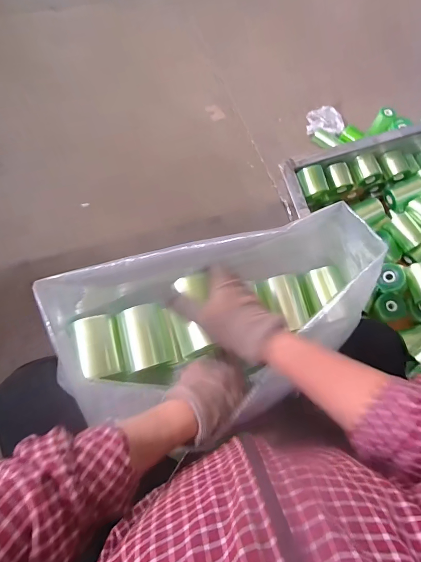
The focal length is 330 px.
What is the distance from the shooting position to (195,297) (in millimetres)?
393

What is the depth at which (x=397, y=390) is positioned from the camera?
30.1 cm

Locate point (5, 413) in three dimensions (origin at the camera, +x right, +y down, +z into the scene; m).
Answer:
(-0.241, 0.153, 0.435)

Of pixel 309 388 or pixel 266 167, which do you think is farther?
pixel 266 167

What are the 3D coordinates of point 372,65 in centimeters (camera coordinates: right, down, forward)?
(61.0, -81.2, 112.4)

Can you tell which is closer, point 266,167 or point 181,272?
point 181,272

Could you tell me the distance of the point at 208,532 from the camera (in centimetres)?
22.8

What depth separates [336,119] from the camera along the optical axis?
3.345ft

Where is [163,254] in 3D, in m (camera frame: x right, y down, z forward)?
(-0.052, -0.032, 0.375)

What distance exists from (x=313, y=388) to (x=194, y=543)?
0.16 metres

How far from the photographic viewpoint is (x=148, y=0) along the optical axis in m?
1.25

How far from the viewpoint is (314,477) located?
0.25 metres

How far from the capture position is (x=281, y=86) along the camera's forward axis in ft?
3.56

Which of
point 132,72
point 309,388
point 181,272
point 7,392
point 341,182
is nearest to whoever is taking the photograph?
point 309,388

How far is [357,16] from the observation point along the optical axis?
1.16 m

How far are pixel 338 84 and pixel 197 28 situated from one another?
1.949 feet

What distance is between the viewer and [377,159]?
2.632 ft

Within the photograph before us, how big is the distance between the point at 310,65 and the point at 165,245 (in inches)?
33.54

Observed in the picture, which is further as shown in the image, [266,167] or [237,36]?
[237,36]

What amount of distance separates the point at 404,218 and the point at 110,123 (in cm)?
93.1

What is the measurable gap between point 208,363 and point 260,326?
3.73 inches

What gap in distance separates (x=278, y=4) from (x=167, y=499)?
153.3 centimetres

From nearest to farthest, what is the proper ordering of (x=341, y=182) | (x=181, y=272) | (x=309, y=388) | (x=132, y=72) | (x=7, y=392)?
(x=309, y=388), (x=181, y=272), (x=7, y=392), (x=341, y=182), (x=132, y=72)
